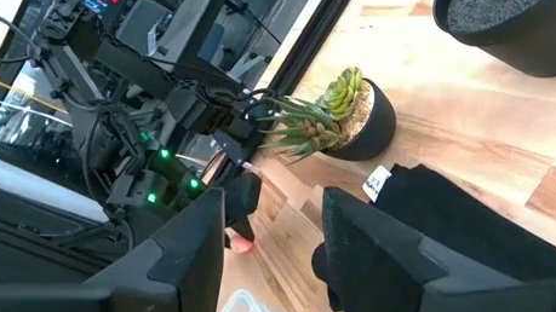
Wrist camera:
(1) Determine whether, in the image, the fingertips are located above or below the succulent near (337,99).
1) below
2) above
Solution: 1
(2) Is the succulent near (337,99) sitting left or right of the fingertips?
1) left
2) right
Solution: 2
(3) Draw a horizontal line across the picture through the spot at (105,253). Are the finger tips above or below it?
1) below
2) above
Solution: 2
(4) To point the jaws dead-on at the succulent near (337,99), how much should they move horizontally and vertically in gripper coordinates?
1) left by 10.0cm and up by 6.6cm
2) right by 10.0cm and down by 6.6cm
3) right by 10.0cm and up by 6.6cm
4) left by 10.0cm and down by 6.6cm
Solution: 2
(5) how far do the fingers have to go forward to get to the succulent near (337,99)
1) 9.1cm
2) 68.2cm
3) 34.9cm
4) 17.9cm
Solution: 3
